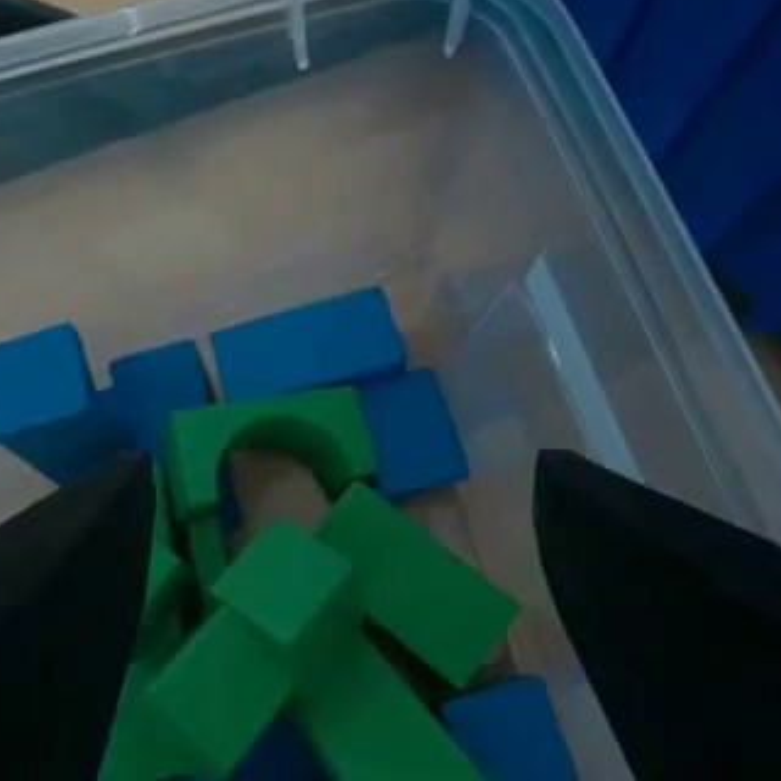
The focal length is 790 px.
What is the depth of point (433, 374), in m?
0.257
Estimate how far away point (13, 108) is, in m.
0.172
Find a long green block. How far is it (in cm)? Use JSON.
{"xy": [220, 687], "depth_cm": 20.2}
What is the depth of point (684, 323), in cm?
13.1
